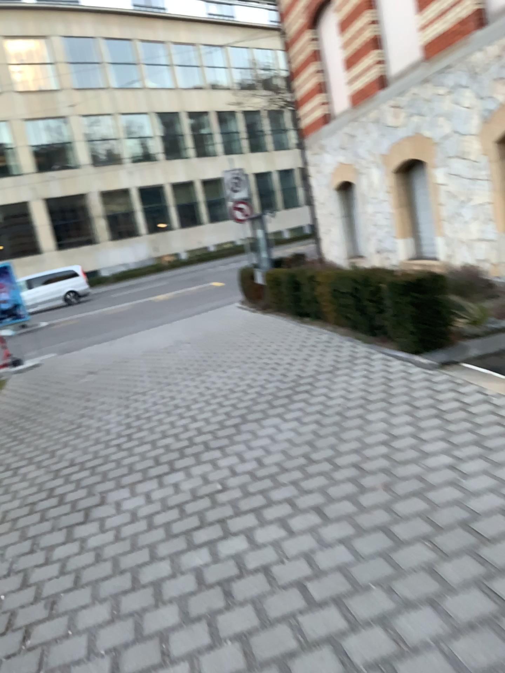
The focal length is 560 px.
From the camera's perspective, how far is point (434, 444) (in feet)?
11.5

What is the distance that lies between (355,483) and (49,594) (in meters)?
1.71

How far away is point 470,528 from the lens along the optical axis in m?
2.52

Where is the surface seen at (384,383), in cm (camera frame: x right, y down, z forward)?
(116, 48, 491)

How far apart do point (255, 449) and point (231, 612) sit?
186cm

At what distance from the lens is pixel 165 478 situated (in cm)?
394

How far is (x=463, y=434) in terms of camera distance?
11.8 feet

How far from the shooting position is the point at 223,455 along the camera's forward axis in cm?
417

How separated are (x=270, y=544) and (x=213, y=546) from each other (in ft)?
1.02

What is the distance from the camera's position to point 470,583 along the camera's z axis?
2154 millimetres

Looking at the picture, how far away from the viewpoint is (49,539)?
341cm

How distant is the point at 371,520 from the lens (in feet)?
9.16

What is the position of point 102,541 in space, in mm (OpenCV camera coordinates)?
(-849, 1213, 3221)

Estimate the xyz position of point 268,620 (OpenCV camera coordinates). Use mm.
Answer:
(67, 1141, 2209)

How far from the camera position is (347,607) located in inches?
85.7

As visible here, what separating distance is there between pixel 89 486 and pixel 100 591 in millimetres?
1472
